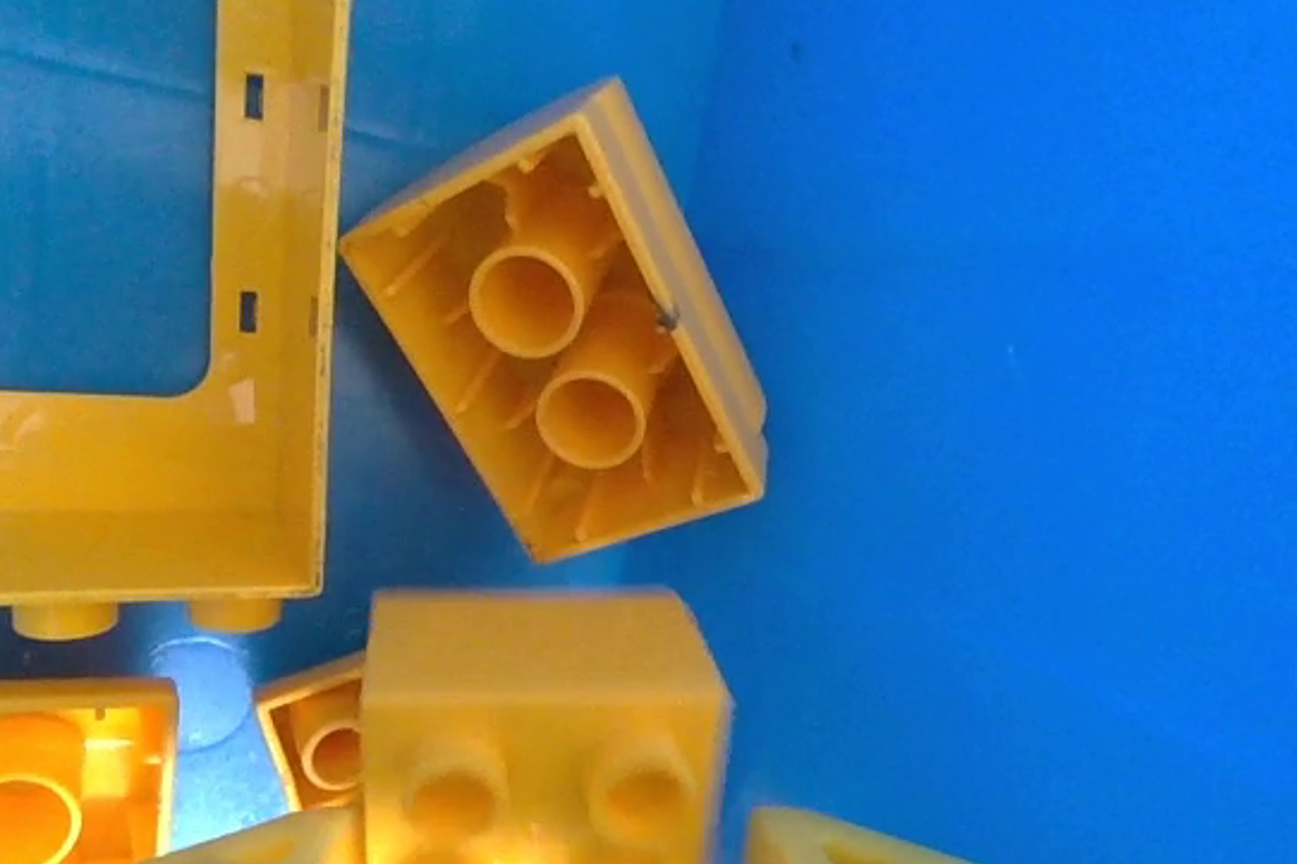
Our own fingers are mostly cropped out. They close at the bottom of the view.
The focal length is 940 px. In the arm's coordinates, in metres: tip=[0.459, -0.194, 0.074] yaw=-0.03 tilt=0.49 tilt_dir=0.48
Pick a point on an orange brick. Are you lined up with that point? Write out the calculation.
Orange brick: pixel (537, 723)
Spot straight below the gripper: (556, 859)
Offset right in the picture ≈ -0.006 m
Offset up in the picture ≈ 0.020 m
Picture right, in the arm's axes = (cos(yaw), sin(yaw)) = (cos(-0.03), sin(-0.03)) = (1.000, -0.030)
Picture up, in the arm's axes = (-sin(yaw), cos(yaw)) = (0.030, 1.000)
Move = offset right × picture right + offset up × picture up = -0.006 × (1.000, -0.030) + 0.020 × (0.030, 1.000) = (-0.005, 0.020) m
Target = tip + move = (0.459, -0.194) + (-0.005, 0.020) = (0.454, -0.174) m
Length of the move = √((-0.005)² + 0.020²) = 0.021 m
Lined up (within 0.02 m)? 0.021 ≥ 0.02, so no
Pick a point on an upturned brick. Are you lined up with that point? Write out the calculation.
Upturned brick: pixel (556, 386)
Spot straight below the gripper: (556, 859)
Offset right in the picture ≈ 0.011 m
Offset up in the picture ≈ 0.045 m
Picture right, in the arm's axes = (cos(yaw), sin(yaw)) = (cos(-0.03), sin(-0.03)) = (1.000, -0.030)
Picture up, in the arm's axes = (-sin(yaw), cos(yaw)) = (0.030, 1.000)
Move = offset right × picture right + offset up × picture up = 0.011 × (1.000, -0.030) + 0.045 × (0.030, 1.000) = (0.012, 0.045) m
Target = tip + move = (0.459, -0.194) + (0.012, 0.045) = (0.471, -0.149) m
Length of the move = √(0.012² + 0.045²) = 0.047 m
Lined up (within 0.02 m)? 0.047 ≥ 0.02, so no
